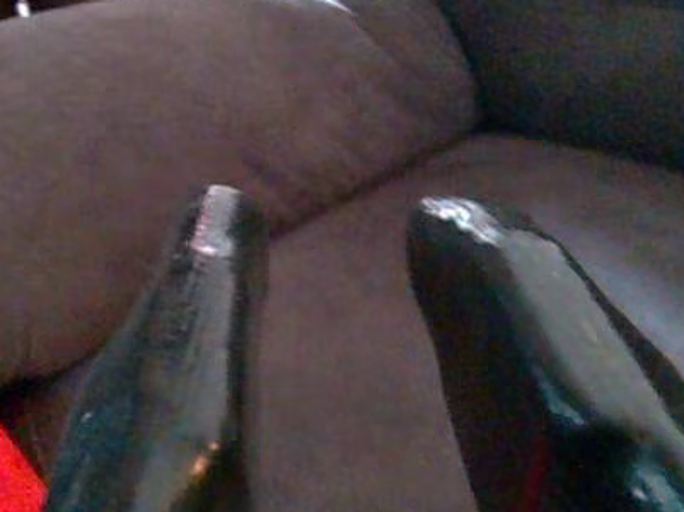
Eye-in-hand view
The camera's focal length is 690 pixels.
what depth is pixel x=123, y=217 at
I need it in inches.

15.8

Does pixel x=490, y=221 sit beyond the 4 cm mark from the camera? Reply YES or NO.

YES.

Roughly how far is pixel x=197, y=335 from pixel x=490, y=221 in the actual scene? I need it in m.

0.038

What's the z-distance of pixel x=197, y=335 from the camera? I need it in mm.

63

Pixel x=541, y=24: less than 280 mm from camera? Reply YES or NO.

NO.

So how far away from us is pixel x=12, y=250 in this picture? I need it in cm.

36.5

